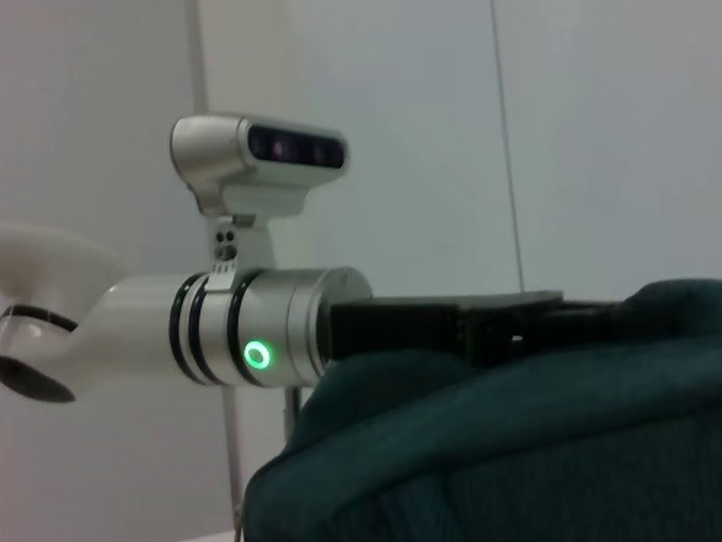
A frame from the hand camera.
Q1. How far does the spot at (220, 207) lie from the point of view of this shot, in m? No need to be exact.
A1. 0.41 m

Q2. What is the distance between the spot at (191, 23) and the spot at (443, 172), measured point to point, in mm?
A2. 751 mm

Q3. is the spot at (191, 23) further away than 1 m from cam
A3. yep

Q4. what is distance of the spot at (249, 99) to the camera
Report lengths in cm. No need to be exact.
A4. 123 cm

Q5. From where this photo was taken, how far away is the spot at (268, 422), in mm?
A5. 1289 mm

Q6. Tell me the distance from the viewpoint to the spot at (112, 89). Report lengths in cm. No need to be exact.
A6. 138 cm

